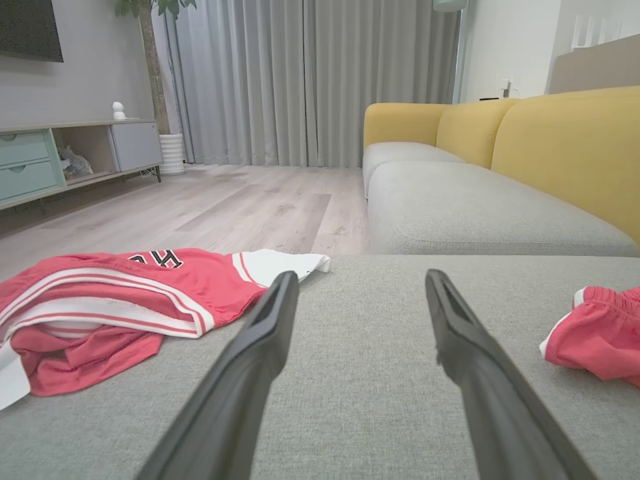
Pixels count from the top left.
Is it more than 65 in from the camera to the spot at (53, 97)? yes
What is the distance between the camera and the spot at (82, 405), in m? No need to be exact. 0.24 m
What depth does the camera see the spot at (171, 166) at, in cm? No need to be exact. 314 cm
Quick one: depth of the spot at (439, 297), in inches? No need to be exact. 4 in
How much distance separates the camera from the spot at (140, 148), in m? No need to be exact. 2.59 m
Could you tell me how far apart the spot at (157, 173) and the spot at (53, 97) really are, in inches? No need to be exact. 32 in
